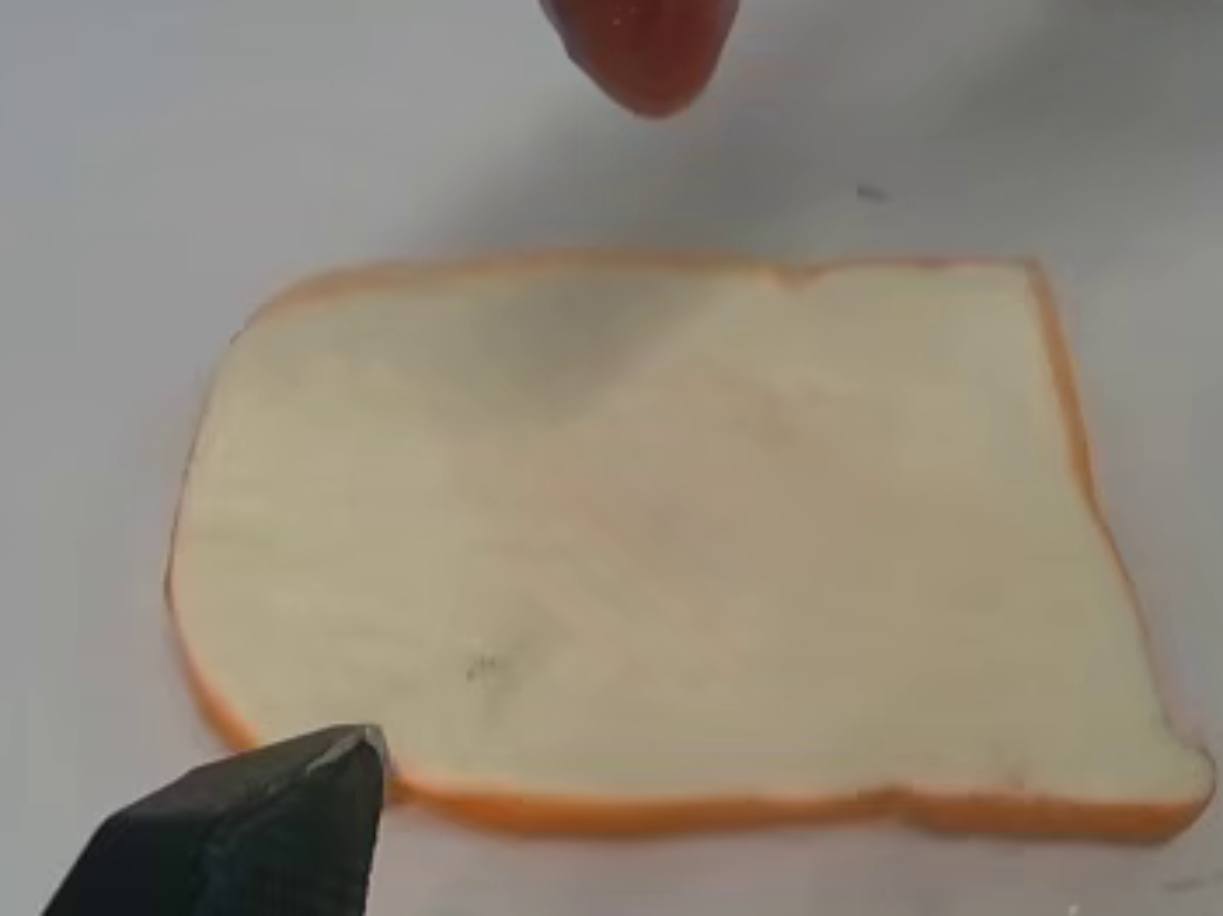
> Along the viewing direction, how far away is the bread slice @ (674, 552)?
Roughly 19.7 centimetres from the viewpoint.
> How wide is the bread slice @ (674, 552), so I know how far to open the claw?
Best guess: 13.4 centimetres.
